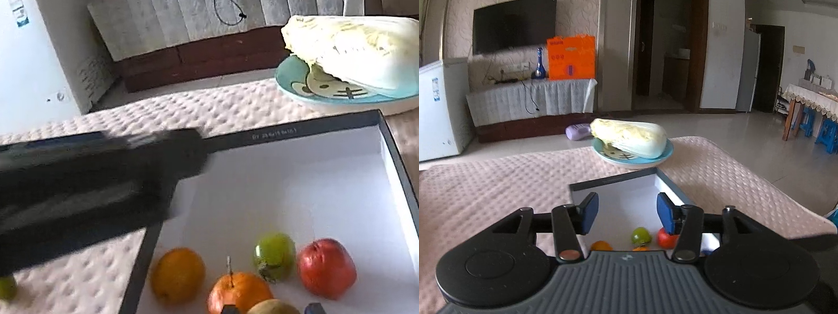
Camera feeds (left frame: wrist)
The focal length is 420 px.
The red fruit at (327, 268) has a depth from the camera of 23.1 cm.
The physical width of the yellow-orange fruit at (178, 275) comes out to 3.8 cm.
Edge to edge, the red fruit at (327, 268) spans 3.2 cm.
